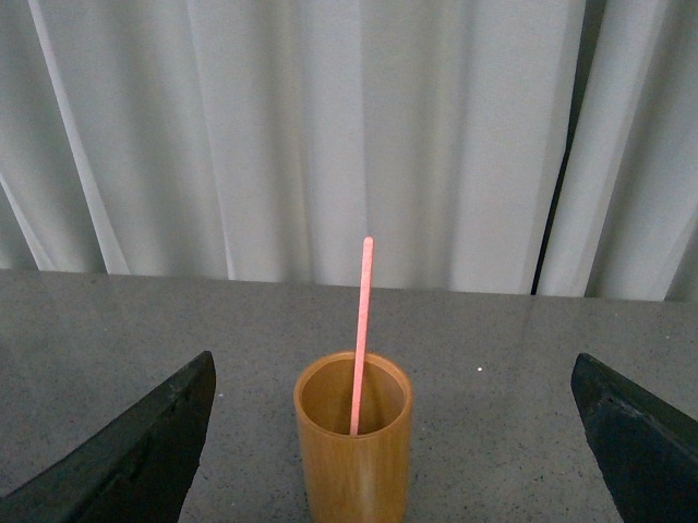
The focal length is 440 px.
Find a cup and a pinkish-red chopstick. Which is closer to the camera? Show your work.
Cup: pixel (354, 473), depth ≈ 27.3 cm
Pinkish-red chopstick: pixel (366, 260), depth ≈ 30.4 cm
Depths: 27.3 < 30.4
Answer: cup
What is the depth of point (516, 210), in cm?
56.6
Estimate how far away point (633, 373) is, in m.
0.485
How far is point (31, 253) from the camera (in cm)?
72.2
